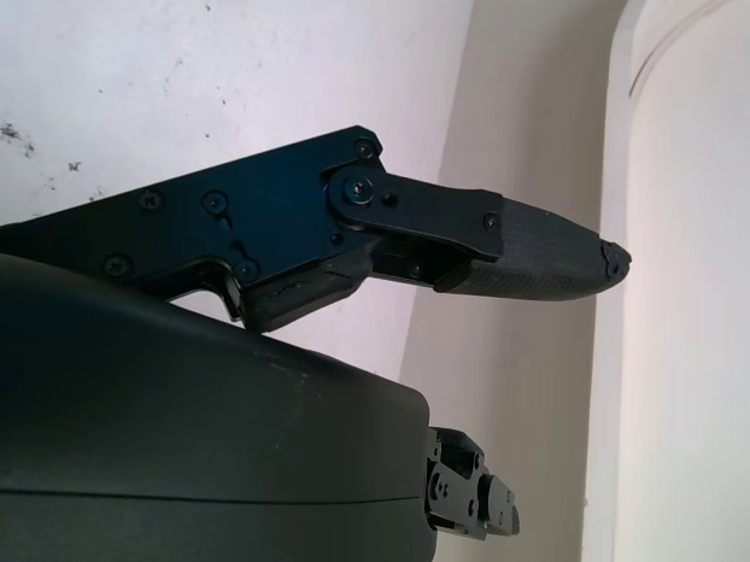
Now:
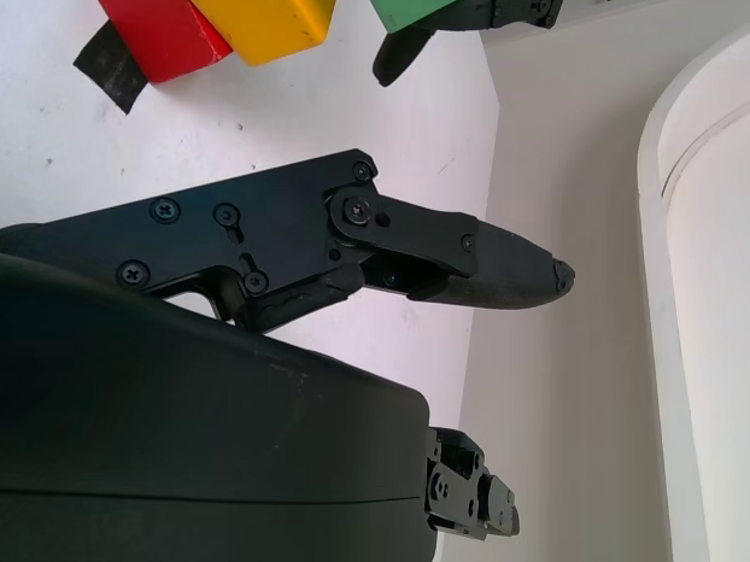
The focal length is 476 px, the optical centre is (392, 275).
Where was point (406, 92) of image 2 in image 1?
out of view
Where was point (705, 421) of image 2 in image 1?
[640, 296]
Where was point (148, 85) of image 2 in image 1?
out of view
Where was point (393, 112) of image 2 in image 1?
out of view
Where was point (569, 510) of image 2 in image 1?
[511, 369]
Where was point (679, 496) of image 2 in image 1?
[604, 352]
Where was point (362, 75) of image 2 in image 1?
out of view
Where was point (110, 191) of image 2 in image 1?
[60, 15]
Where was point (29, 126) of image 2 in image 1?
out of view
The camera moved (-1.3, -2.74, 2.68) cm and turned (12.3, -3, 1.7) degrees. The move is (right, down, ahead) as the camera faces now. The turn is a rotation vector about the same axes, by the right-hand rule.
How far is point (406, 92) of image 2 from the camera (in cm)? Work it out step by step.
Same point in image 1: out of view, so can't triangulate
Depth by eye ≈ 50.4 cm
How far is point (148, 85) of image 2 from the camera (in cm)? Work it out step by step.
Same point in image 1: out of view, so can't triangulate
Depth by eye ≈ 24.1 cm
